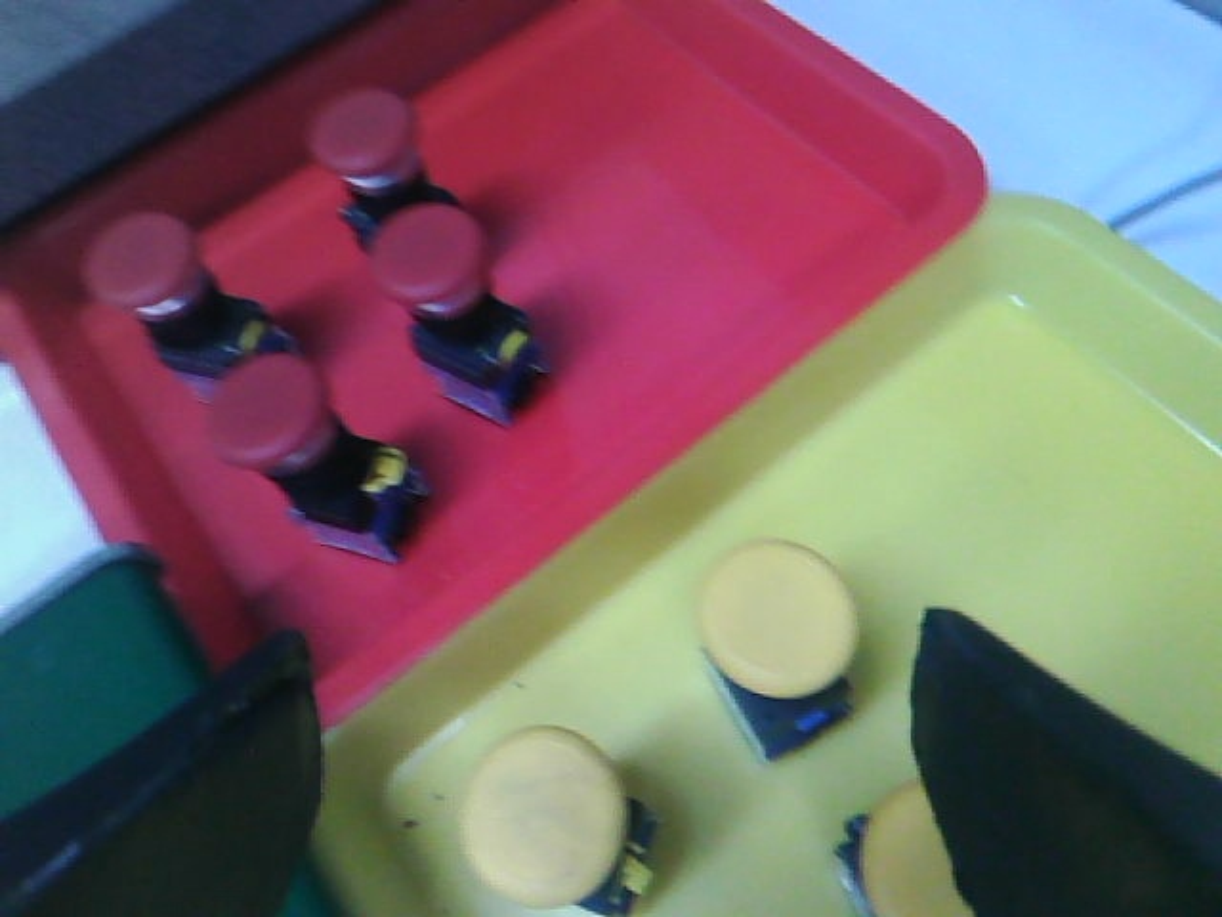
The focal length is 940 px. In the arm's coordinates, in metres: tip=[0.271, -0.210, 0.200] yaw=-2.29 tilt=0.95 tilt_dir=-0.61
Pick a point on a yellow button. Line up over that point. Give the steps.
Yellow button: pixel (778, 612)
Where the gripper would land: (724, 904)
Offset right in the picture ≈ 0.022 m
Offset up in the picture ≈ 0.050 m
Picture right, in the arm's axes = (cos(yaw), sin(yaw)) = (cos(-2.29), sin(-2.29)) = (-0.659, -0.752)
Picture up, in the arm's axes = (-sin(yaw), cos(yaw)) = (0.752, -0.659)
Move = offset right × picture right + offset up × picture up = 0.022 × (-0.659, -0.752) + 0.050 × (0.752, -0.659) = (0.023, -0.049) m
Target = tip + move = (0.271, -0.210) + (0.023, -0.049) = (0.294, -0.259) m
Distance to move = √(0.023² + (-0.049)²) = 0.054 m
Lined up to begin with (within 0.02 m)? 0.054 ≥ 0.02, so no
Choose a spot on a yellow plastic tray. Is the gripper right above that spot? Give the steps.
Yellow plastic tray: pixel (995, 449)
Where the gripper would land: (724, 904)
Offset right in the picture ≈ 0.101 m
Offset up in the picture ≈ 0.132 m
Picture right, in the arm's axes = (cos(yaw), sin(yaw)) = (cos(-2.29), sin(-2.29)) = (-0.659, -0.752)
Picture up, in the arm's axes = (-sin(yaw), cos(yaw)) = (0.752, -0.659)
Move = offset right × picture right + offset up × picture up = 0.101 × (-0.659, -0.752) + 0.132 × (0.752, -0.659) = (0.033, -0.163) m
Target = tip + move = (0.271, -0.210) + (0.033, -0.163) = (0.304, -0.373) m
Distance to move = √(0.033² + (-0.163)²) = 0.166 m
Lined up (within 0.02 m)? 0.166 ≥ 0.02, so no
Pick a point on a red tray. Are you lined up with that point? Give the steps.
Red tray: pixel (697, 190)
Where the gripper would land: (724, 904)
Offset right in the picture ≈ 0.011 m (measured in the arm's xy plane; from this camera angle, the point appears left of the landing spot)
Offset up in the picture ≈ 0.262 m
Picture right, in the arm's axes = (cos(yaw), sin(yaw)) = (cos(-2.29), sin(-2.29)) = (-0.659, -0.752)
Picture up, in the arm's axes = (-sin(yaw), cos(yaw)) = (0.752, -0.659)
Move = offset right × picture right + offset up × picture up = 0.011 × (-0.659, -0.752) + 0.262 × (0.752, -0.659) = (0.190, -0.181) m
Target = tip + move = (0.271, -0.210) + (0.190, -0.181) = (0.461, -0.391) m
Distance to move = √(0.190² + (-0.181)²) = 0.262 m
Lined up (within 0.02 m)? 0.262 ≥ 0.02, so no
